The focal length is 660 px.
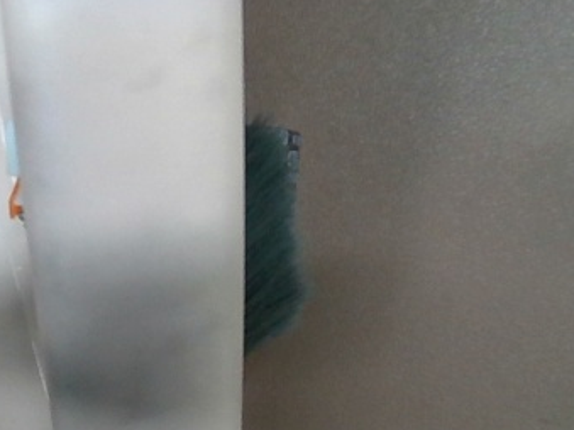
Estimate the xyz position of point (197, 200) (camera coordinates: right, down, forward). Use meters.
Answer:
(-0.015, -0.002, 0.106)

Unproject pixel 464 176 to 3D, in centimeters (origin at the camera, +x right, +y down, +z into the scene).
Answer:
(4.4, -0.9, 17.2)

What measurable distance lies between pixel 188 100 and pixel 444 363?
10.8 centimetres

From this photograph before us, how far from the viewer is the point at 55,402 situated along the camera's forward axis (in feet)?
0.380

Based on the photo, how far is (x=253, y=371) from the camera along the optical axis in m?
0.180

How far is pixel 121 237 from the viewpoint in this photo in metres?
0.104

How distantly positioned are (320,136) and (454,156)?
34mm

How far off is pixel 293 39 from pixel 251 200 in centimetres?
4.3

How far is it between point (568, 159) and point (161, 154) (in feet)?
0.360

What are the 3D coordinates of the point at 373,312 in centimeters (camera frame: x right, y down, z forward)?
(2.2, 2.6, 17.6)

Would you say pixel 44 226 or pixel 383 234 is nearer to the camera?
pixel 44 226

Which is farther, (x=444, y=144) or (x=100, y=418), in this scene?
(x=444, y=144)

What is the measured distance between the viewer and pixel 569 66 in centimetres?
16.8

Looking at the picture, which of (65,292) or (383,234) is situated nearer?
(65,292)

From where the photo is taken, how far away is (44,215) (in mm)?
104

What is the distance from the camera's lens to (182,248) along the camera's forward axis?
10.7 centimetres

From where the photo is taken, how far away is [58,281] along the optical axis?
106 millimetres

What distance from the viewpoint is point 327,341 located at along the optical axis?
17.8cm

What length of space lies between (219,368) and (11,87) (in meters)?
0.060

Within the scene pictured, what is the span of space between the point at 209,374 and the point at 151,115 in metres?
0.047

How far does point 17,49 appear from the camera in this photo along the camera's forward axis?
0.097 metres
